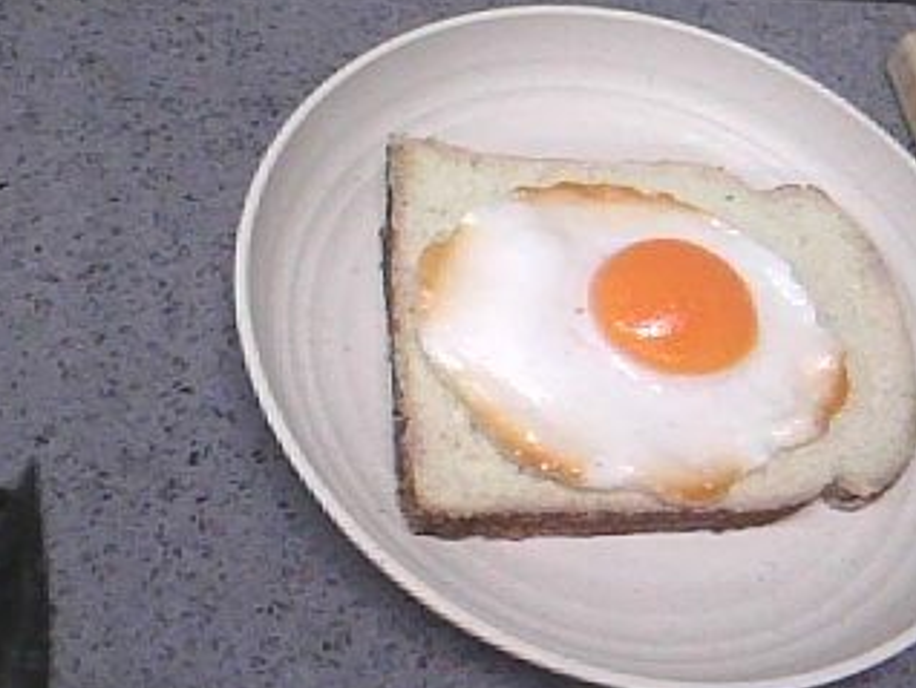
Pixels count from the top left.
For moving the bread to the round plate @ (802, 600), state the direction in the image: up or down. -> down
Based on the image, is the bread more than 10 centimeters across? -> yes
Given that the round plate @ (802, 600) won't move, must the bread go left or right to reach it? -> right
